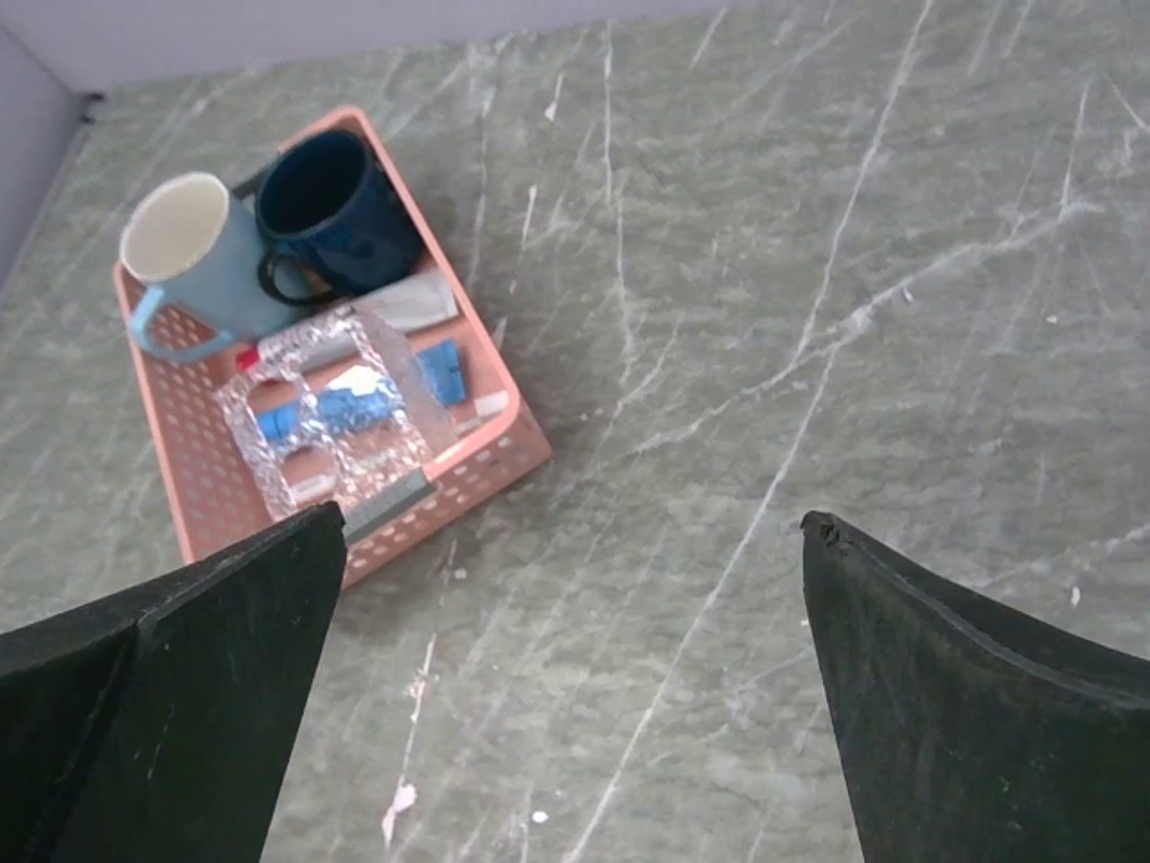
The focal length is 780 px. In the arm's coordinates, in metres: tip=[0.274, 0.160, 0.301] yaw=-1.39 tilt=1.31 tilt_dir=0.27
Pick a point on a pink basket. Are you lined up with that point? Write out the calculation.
Pink basket: at (220, 513)
Going straight down, the gripper lands at: (761, 689)
Error right in the picture ≈ -0.308 m
Error up in the picture ≈ 0.102 m
Picture right, in the arm's axes = (cos(yaw), sin(yaw)) = (cos(-1.39), sin(-1.39)) = (0.180, -0.984)
Picture up, in the arm's axes = (-sin(yaw), cos(yaw)) = (0.984, 0.180)
Move = error right × picture right + error up × picture up = -0.308 × (0.180, -0.984) + 0.102 × (0.984, 0.180) = (0.045, 0.321) m
Goal = tip + move = (0.274, 0.160) + (0.045, 0.321) = (0.319, 0.481) m
Length of the move = √(0.045² + 0.321²) = 0.324 m
Lined up (within 0.02 m)? 0.324 ≥ 0.02, so no
